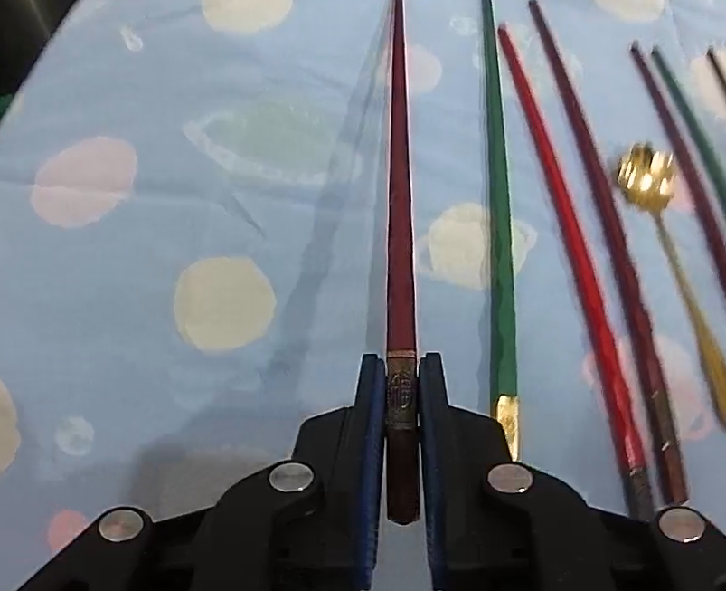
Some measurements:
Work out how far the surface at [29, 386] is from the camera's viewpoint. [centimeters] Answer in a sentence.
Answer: The depth of the surface at [29, 386] is 17.0 centimeters.
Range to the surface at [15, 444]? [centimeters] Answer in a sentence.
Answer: The surface at [15, 444] appears at a camera distance of 16.2 centimeters.
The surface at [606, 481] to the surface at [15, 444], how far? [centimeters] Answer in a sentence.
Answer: The straight-line distance between the surface at [606, 481] and the surface at [15, 444] is 19.7 centimeters.
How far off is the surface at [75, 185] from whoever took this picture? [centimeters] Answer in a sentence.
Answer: The depth of the surface at [75, 185] is 20.1 centimeters.
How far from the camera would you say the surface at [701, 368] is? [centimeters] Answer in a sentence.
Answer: The camera depth at the surface at [701, 368] is 17.4 centimeters.
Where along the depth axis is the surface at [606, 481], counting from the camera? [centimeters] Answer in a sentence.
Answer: The range from the camera to the surface at [606, 481] is 16.0 centimeters.
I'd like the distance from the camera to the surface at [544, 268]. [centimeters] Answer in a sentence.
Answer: As far as I can tell, the surface at [544, 268] is 19.0 centimeters from the camera.
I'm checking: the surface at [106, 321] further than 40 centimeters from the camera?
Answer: no
